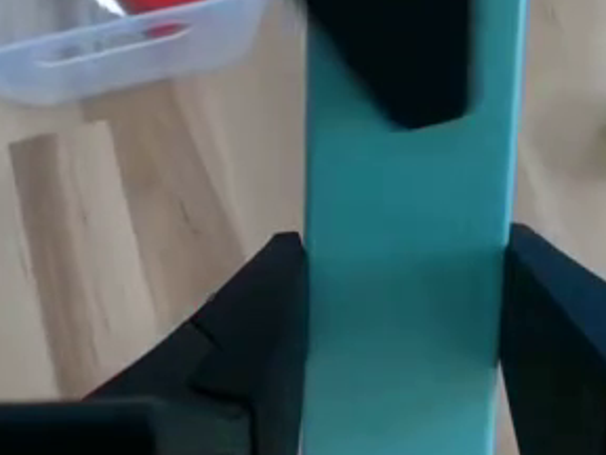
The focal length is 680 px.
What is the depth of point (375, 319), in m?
0.096
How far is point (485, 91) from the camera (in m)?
0.091
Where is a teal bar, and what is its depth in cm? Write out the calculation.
Position in the image: (407, 186)
Endpoints: (307, 155), (515, 170)
Size in pixels = √((515 − 307)² + (170 − 155)²) = 209 px
Physical size ≈ 2.8 cm
Distance = focal length × physical size ÷ size in pixels = 680 × 2.8 ÷ 209 = 9.1 cm
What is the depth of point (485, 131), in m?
0.091
